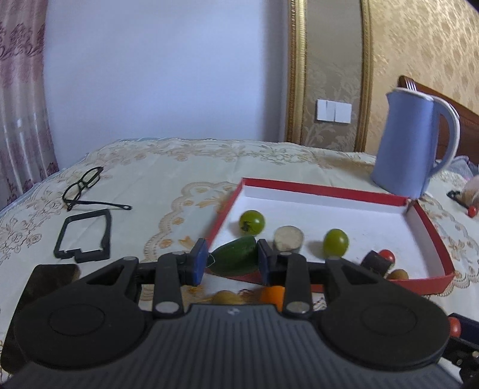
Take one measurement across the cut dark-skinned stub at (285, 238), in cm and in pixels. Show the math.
Physical size ≈ 3.5 cm
Opposite edges: (273, 238), (304, 238)
Size in the image = 304 − 273 = 31 px
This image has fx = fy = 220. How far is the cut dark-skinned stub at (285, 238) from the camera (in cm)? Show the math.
Distance = focal length × physical size ÷ size in the image = 220 × 3.5 ÷ 31 = 24.8 cm
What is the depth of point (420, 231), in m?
0.26
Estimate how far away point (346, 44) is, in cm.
72.7
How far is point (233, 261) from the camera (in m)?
0.14
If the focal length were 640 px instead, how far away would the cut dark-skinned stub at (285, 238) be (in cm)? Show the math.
Distance = focal length × physical size ÷ size in the image = 640 × 3.5 ÷ 31 = 72.3 cm
